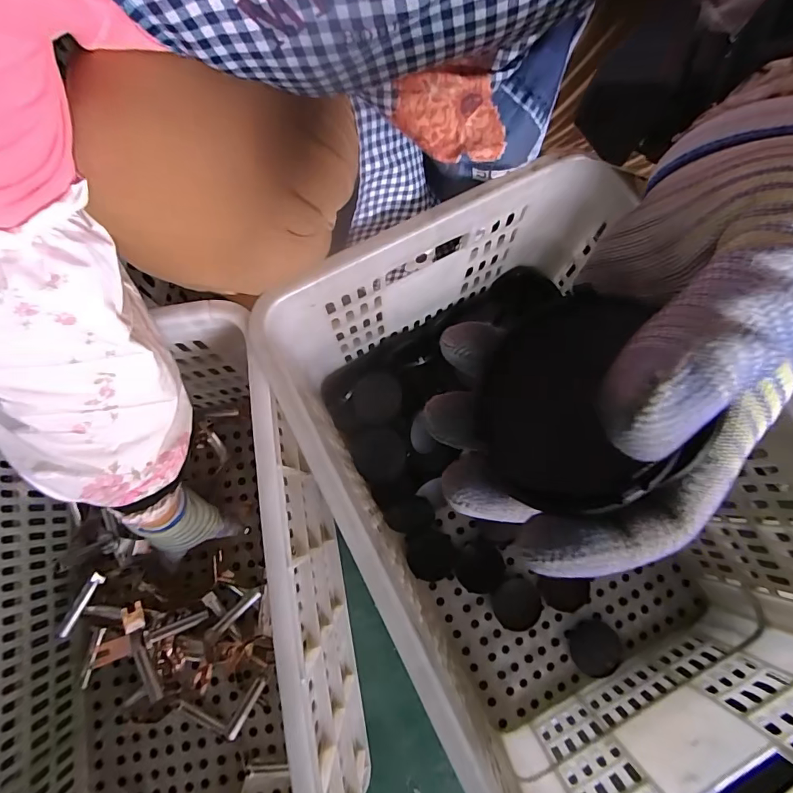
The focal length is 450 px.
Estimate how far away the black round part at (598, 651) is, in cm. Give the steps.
Edge pixels: (595, 617), (595, 678)
Real size ≈ 7.7 cm
Size in the image = 678 − 617 = 61 px
Distance from the camera = focal length × real size ÷ size in the image = 450 × 7.7 ÷ 61 = 56.8 cm
